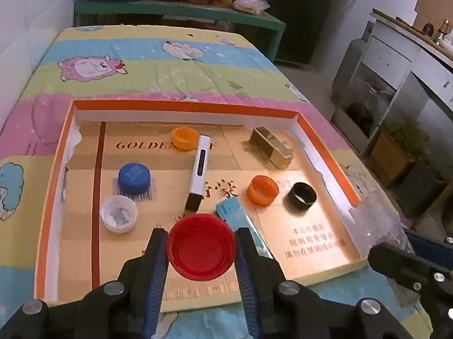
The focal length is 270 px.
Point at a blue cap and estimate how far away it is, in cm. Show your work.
Pixel: (134, 176)
Edge pixels: (117, 179), (150, 179)
Apparent span = 150 - 117 = 33 px
Real span ~ 2.9 cm
Distance = focal length * real span / apparent span = 270 * 2.9 / 33 = 23.7 cm
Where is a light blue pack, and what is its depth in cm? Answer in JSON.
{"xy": [234, 213], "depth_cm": 23.6}
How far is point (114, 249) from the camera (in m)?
0.20
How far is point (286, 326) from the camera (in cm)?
6.6
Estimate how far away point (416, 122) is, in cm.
120.4
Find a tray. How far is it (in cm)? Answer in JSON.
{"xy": [51, 193], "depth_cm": 19.8}
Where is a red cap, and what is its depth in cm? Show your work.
Pixel: (200, 245)
Edge pixels: (200, 213), (200, 281)
Apparent span = 281 - 213 = 68 px
Real span ~ 3.0 cm
Distance = focal length * real span / apparent span = 270 * 3.0 / 68 = 11.9 cm
